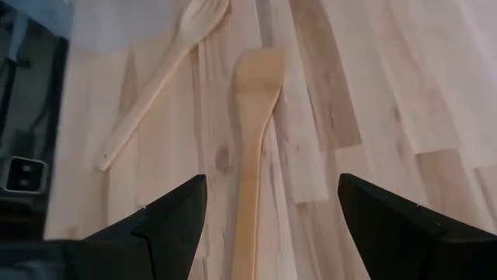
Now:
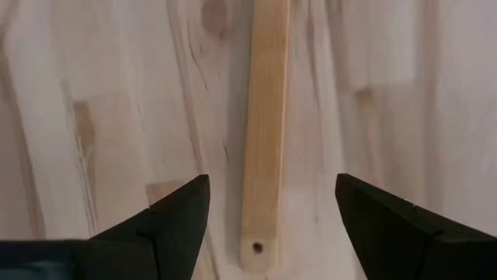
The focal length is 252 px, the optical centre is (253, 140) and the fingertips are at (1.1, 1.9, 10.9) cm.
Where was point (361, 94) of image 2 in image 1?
[300, 206]
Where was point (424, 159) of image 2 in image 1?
[340, 249]
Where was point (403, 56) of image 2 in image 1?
[321, 185]
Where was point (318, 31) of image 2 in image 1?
[275, 170]
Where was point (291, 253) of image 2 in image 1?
out of view
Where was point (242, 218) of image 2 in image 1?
out of view
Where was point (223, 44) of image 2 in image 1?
[225, 177]
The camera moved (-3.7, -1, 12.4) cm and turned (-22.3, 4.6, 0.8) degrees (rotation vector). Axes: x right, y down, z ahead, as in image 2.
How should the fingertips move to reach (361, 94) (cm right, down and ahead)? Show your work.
Same point in image 1: (300, 206)
Lens distortion: small
Corrected for the turn = (300, 206) rotated by (22.3, -4.6, -0.8) degrees = (278, 106)
Disparity in x = 278 - 361 = -83 px
Pixels from centre = 278 - 253 = 25 px
Depth = (focal length * move right - pixels from centre * move ahead) / disparity = (252 * (-3.7) - 25 * 12.4) / (-83) = (-932.4 - 310) / (-83) = -1242.4 / (-83) = 15.0 cm
Right of the camera = (x - centre x) * depth / focal length = (361 - 253) * 15.0 / 252 = 6.4 cm
Down from the camera = (y - centre y) * depth / focal length = (94 - 140) * 15.0 / 252 = -2.7 cm
From the fingertips = (right, down, depth) - fingertips = (6.4, -2.7, 15.0) - (1.1, 1.9, 10.9) = (5.3, -4.6, 4.1) cm
Would closing now pinch that exact spot? no
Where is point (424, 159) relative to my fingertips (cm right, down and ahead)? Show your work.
Same point in image 1: (340, 249)
Lens distortion: small
Corrected for the turn = (340, 249) rotated by (22.3, -4.6, -0.8) degrees = (312, 143)
Disparity in x = 312 - 424 = -112 px
Pixels from centre = 312 - 253 = 59 px
Depth = (focal length * move right - pixels from centre * move ahead) / disparity = (252 * (-3.7) - 59 * 12.4) / (-112) = (-932.4 - 731.6) / (-112) = -1664 / (-112) = 14.9 cm
Right of the camera ~ 10.3 cm
Down from the camera ~ 1.2 cm
From the fingertips = (right, down, depth) - fingertips = (10.3, 1.2, 14.9) - (1.1, 1.9, 10.9) = (9.2, -0.7, 4.0) cm
Would closing now pinch that exact spot? no
